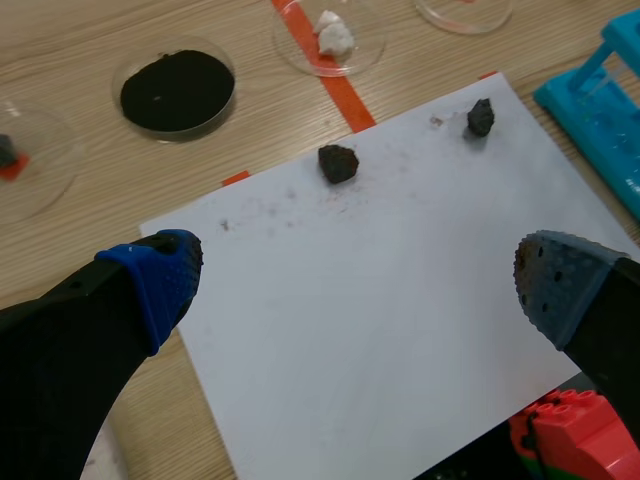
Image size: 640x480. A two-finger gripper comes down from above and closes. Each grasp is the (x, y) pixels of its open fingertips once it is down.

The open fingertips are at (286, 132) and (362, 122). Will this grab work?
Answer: No

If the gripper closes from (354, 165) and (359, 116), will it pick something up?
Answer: No

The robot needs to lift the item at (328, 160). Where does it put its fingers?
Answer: [[333, 194], [339, 142]]

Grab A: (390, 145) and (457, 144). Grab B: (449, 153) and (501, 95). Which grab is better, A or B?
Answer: B

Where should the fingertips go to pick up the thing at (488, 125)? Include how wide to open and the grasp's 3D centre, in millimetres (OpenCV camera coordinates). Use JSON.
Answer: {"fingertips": [[451, 129], [500, 119]], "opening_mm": 40, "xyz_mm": [112, -91, 289]}

